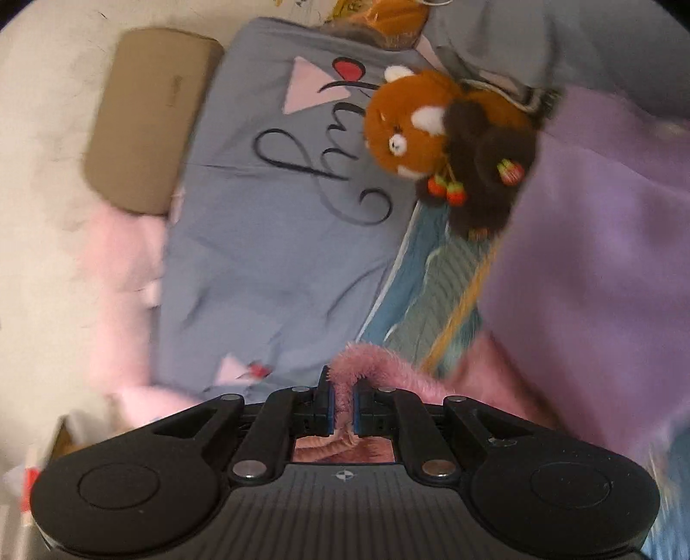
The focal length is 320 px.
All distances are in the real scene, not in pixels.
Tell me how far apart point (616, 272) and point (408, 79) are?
0.314m

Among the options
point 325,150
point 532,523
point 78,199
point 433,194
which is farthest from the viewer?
point 78,199

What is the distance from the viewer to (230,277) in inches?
22.57

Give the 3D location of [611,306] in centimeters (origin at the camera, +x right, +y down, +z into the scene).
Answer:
(15.7, 0.3, 14.2)

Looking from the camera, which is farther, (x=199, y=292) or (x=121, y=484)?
(x=199, y=292)

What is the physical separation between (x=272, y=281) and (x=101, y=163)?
1.543ft

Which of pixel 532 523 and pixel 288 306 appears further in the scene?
pixel 288 306

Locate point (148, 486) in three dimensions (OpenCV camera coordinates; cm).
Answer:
(-3.7, 3.5, 4.5)

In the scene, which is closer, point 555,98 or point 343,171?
point 555,98

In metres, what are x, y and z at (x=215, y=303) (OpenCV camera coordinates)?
(-0.258, 0.003, 0.607)

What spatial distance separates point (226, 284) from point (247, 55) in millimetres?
420

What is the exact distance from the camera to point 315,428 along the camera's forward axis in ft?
0.298

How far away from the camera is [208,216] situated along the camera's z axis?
0.525 metres

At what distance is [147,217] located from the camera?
55.5 centimetres

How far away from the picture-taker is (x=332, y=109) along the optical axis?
0.430 meters

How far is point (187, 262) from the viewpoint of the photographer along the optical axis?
1.871ft

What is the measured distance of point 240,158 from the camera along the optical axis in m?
0.476

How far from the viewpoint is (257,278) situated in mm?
574

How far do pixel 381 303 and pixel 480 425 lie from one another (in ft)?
1.650

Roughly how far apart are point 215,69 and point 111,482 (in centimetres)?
58.5

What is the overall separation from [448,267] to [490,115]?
242 millimetres

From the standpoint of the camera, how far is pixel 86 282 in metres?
0.677

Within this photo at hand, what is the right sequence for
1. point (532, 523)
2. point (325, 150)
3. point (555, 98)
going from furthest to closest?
point (325, 150) > point (555, 98) > point (532, 523)
